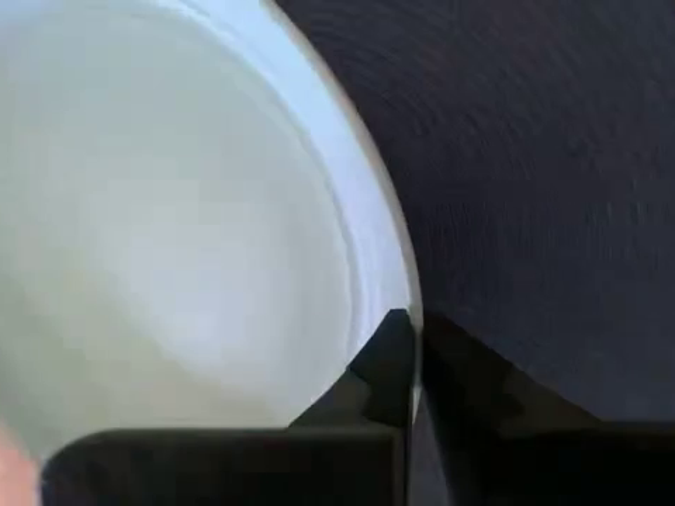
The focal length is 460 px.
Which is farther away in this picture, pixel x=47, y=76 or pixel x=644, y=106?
pixel x=47, y=76
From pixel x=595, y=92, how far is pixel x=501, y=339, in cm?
9.8 centimeters
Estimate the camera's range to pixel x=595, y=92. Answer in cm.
15.6 centimeters
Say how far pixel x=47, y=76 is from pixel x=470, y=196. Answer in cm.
16.6 centimeters
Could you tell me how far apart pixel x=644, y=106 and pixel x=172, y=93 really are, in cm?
16.7 centimeters
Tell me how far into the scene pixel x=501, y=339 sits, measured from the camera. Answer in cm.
17.5 centimeters
